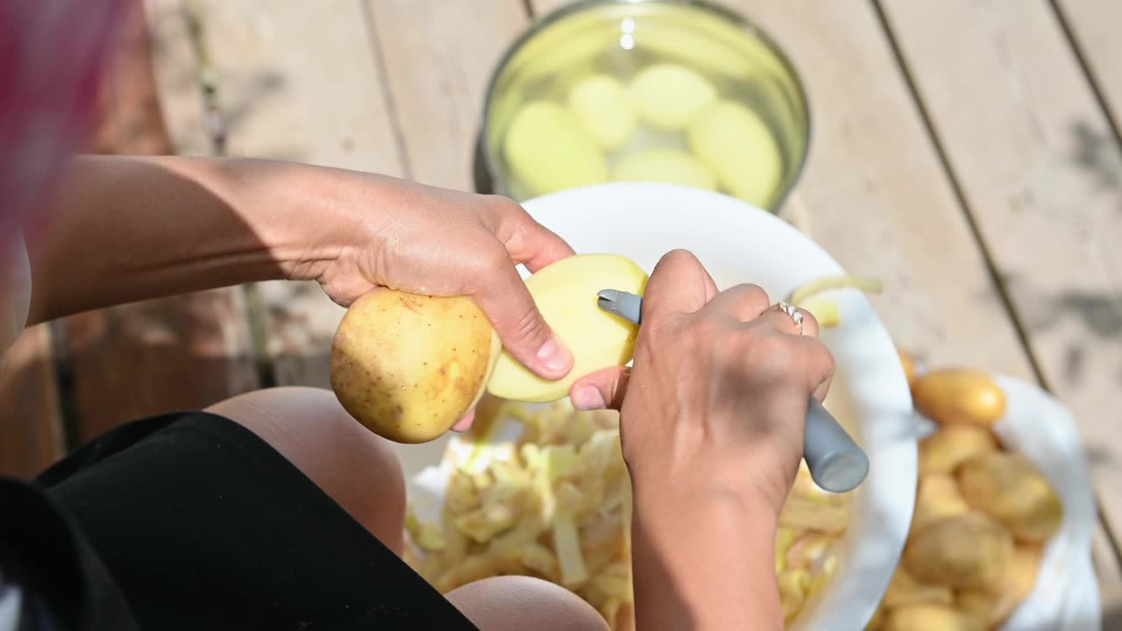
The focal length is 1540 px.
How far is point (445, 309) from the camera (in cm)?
76.3
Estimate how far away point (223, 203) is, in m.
0.76
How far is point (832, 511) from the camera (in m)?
0.86
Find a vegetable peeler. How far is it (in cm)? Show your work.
Pixel: (820, 424)
Opposite edges: (605, 290), (862, 476)
Apparent size = sqrt((862 - 605)**2 + (476 - 290)**2) = 317 px
Actual size ~ 14.0 cm
Distance from the camera = focal length * actual size / apparent size = 1540 * 14.0 / 317 = 68.0 cm
